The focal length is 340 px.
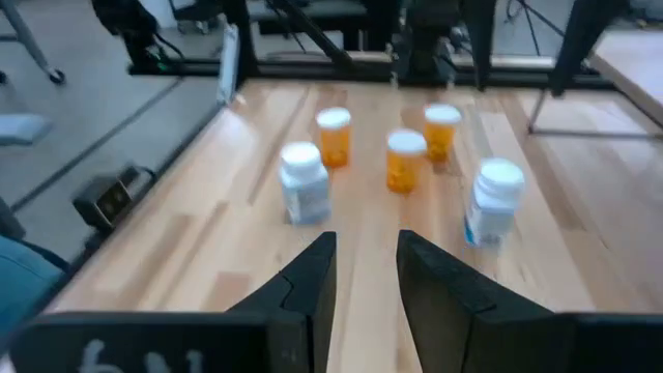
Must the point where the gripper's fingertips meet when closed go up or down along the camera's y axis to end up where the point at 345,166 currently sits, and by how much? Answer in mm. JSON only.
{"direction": "up", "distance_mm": 52}

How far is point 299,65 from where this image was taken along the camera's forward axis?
0.74m

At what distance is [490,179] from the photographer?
307 mm

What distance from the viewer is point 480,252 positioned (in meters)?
0.35

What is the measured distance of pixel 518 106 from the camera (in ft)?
1.95

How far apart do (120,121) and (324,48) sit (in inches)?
92.75

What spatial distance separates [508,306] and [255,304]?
4.6 centimetres

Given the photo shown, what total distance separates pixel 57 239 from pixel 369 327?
1870mm

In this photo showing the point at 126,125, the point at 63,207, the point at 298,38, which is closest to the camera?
the point at 298,38

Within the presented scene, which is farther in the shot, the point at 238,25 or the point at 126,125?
the point at 126,125

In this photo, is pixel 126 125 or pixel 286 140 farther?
pixel 126 125

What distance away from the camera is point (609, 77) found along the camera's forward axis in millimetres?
347

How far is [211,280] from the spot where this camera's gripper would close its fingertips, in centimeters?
26.8

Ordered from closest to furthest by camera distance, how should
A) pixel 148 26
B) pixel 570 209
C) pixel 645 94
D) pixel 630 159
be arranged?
pixel 645 94, pixel 570 209, pixel 630 159, pixel 148 26

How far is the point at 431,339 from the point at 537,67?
778mm

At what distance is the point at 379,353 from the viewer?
27.2 centimetres

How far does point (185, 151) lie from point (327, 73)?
1.114ft

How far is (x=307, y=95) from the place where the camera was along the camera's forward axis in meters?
0.66

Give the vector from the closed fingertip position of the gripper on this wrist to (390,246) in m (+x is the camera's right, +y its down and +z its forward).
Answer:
(0.050, 0.040, 0.249)

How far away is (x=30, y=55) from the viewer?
128.28 inches

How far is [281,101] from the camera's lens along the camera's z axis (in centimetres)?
64.5

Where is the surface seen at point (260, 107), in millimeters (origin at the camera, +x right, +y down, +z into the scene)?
(-134, -154, 628)

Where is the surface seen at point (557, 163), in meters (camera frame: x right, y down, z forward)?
(0.308, -0.037, 0.460)

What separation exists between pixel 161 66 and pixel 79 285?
59.0 centimetres

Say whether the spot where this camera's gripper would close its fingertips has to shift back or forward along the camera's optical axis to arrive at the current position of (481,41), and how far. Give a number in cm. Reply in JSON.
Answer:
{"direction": "forward", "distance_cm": 11.6}

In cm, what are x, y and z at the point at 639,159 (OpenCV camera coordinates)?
(42.2, -4.3, 46.1)

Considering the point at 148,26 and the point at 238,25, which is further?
the point at 148,26
